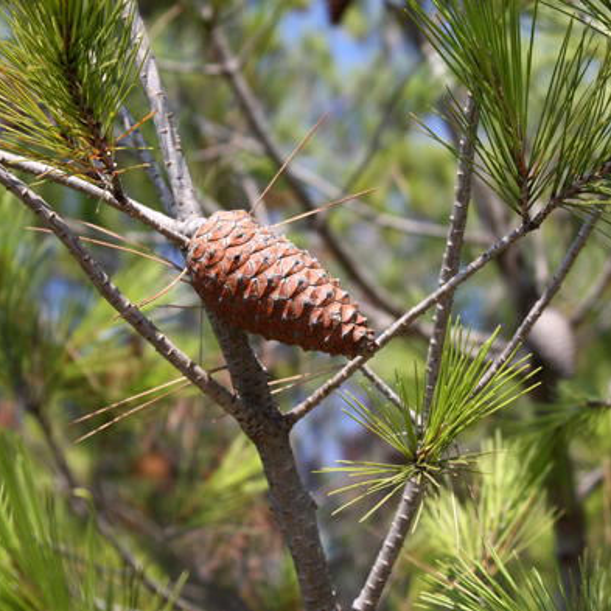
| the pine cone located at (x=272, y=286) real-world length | 3.3in |
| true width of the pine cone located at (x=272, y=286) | 1.5in |
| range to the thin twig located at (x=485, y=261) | 12.4in |
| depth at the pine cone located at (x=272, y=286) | 12.6in |
